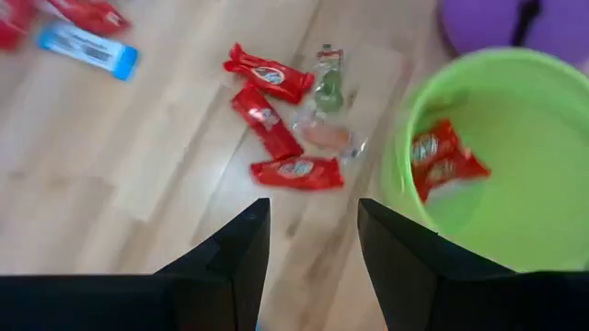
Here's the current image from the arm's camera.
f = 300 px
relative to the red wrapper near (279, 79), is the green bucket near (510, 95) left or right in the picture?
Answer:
right
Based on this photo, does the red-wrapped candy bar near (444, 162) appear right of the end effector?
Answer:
Yes.
